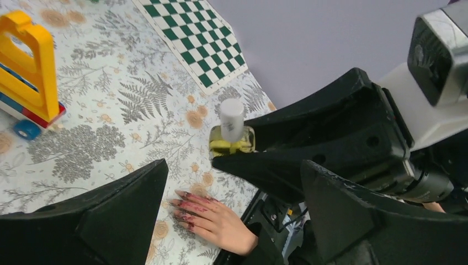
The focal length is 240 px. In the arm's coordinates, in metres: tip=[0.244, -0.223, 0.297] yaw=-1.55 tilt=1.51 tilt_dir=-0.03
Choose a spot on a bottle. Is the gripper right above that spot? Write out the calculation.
Bottle: pixel (231, 140)
Where the gripper would land: (93, 239)
Error right in the picture ≈ 0.004 m
Error up in the picture ≈ 0.024 m
Picture right, in the arm's axes = (cos(yaw), sin(yaw)) = (cos(-1.55), sin(-1.55)) = (0.021, -1.000)
Picture up, in the arm's axes = (-sin(yaw), cos(yaw)) = (1.000, 0.021)
Move = error right · picture right + error up · picture up = 0.004 · (0.021, -1.000) + 0.024 · (1.000, 0.021) = (0.024, -0.003) m
Target = tip + move = (0.244, -0.223) + (0.024, -0.003) = (0.268, -0.226) m
Length of the move = √(0.024² + (-0.003)²) = 0.024 m
Lined up (within 0.02 m)? 0.024 ≥ 0.02, so no
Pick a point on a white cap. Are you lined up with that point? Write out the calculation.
White cap: pixel (231, 116)
Where the gripper would land: (93, 239)
Error right in the picture ≈ -0.012 m, ignoring height (the point only appears right of the landing spot because of the viewpoint)
Error up in the picture ≈ 0.024 m
Picture right, in the arm's axes = (cos(yaw), sin(yaw)) = (cos(-1.55), sin(-1.55)) = (0.021, -1.000)
Picture up, in the arm's axes = (-sin(yaw), cos(yaw)) = (1.000, 0.021)
Move = error right · picture right + error up · picture up = -0.012 · (0.021, -1.000) + 0.024 · (1.000, 0.021) = (0.024, 0.013) m
Target = tip + move = (0.244, -0.223) + (0.024, 0.013) = (0.268, -0.210) m
Length of the move = √(0.024² + 0.013²) = 0.027 m
Lined up (within 0.02 m)? 0.027 ≥ 0.02, so no
